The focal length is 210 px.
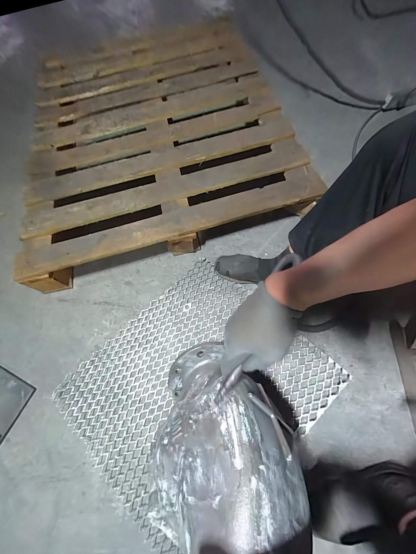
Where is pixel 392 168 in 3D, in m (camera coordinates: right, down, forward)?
(0.292, -0.172, 0.329)

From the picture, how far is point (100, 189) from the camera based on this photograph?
29.07 inches

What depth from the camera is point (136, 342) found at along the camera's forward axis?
0.643 m

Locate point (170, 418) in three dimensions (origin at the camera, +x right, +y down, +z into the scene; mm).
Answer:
(-69, 263, 385)

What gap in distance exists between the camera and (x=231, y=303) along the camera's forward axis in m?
0.675

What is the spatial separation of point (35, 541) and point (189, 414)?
21.97 inches

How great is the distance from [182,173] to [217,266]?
0.371 m

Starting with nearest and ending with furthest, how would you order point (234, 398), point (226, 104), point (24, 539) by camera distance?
1. point (234, 398)
2. point (24, 539)
3. point (226, 104)

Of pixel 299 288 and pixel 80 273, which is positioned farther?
pixel 80 273

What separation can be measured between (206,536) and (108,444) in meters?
0.436

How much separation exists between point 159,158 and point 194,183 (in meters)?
0.195

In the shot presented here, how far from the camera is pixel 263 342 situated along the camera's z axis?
0.878 feet

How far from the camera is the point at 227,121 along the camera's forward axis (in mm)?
873

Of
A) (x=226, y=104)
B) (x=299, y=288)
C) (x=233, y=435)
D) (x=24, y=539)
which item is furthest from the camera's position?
(x=226, y=104)

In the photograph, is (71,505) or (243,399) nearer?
(243,399)

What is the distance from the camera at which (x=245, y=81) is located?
967mm

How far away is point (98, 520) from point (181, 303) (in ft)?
1.837

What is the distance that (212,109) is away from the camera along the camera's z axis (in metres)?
1.042

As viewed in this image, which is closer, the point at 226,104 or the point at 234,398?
the point at 234,398

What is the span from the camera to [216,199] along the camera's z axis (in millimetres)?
677

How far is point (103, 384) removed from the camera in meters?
0.601

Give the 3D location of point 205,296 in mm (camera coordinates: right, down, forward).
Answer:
(-10, 64, 690)

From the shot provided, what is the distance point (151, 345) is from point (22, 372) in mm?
387
